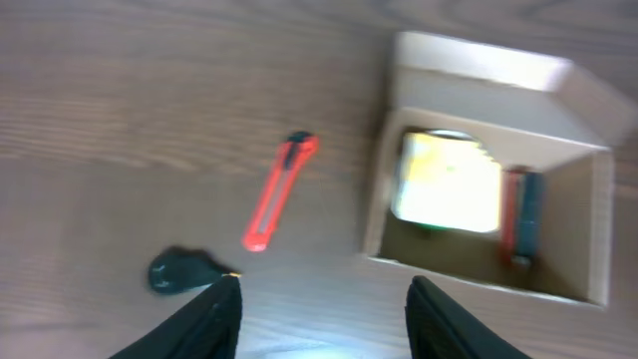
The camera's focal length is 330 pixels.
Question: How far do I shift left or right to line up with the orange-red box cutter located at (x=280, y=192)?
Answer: Left 4.8 centimeters.

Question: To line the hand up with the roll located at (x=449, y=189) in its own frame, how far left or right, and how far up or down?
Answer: Right 10.8 centimeters and down 5.6 centimeters.

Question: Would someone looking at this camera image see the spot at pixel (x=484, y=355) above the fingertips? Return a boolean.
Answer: False.

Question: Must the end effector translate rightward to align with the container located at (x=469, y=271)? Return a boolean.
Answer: True

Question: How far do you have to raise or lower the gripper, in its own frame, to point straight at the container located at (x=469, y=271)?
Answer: Down 17.5 centimeters.

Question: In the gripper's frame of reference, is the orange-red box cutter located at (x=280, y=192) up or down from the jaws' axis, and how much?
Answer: Down 10.8 centimeters.

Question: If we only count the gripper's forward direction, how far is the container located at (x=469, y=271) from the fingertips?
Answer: About 20.5 centimeters.

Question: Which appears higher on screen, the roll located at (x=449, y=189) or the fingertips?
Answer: The roll located at (x=449, y=189).

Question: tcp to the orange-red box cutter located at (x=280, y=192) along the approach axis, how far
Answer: About 26.3 centimeters.

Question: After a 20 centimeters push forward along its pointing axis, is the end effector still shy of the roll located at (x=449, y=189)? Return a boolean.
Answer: False

